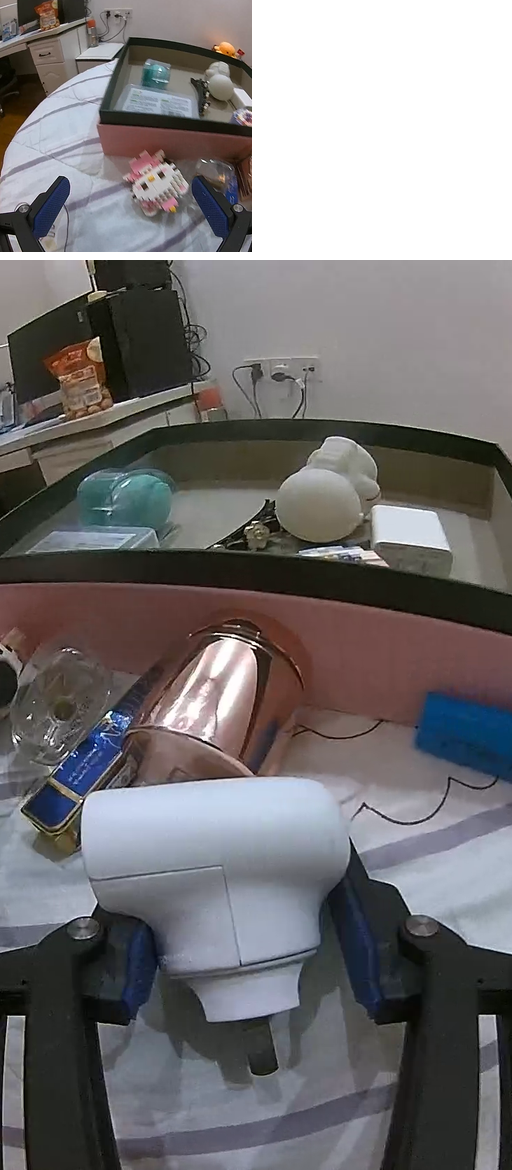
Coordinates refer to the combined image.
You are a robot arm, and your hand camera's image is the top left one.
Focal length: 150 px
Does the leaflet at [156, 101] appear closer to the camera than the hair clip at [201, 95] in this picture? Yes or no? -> Yes.
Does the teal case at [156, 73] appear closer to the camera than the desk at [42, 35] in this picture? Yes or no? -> Yes.
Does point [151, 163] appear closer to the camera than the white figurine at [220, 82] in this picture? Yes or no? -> Yes.
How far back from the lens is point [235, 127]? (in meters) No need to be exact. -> Roughly 0.10 meters.
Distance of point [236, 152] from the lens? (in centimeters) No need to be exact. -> 12 centimeters from the camera.
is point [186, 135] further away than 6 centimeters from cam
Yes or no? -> Yes.
